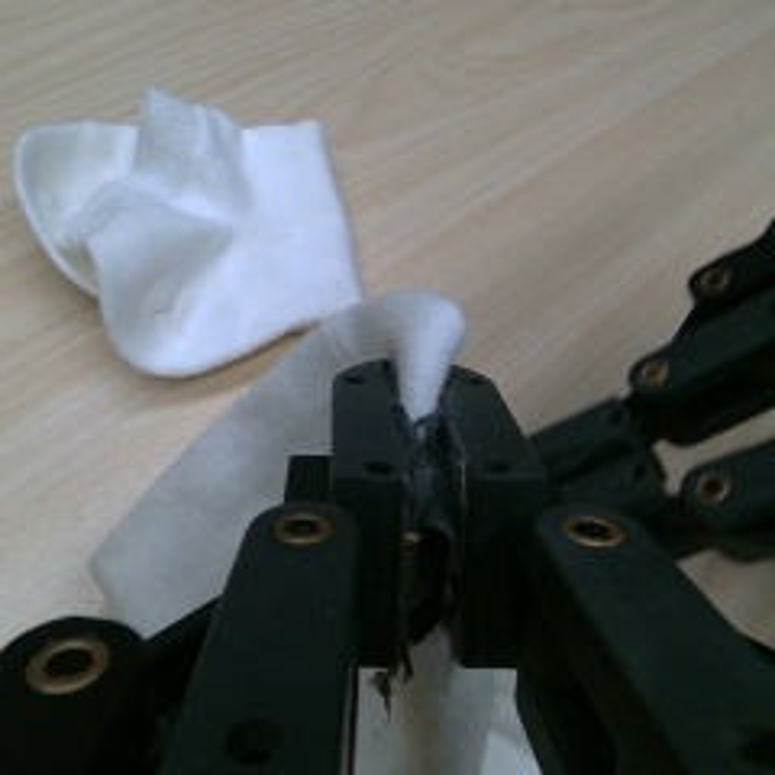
Please check if the fabric near (x=208, y=234)'s width goes beyond 0.14 metres.
No
If I'm looking through this camera, how far away is the fabric near (x=208, y=234) in m? A rough figure will do. Use a full sentence.
As far as I can tell, the fabric near (x=208, y=234) is 0.20 metres from the camera.
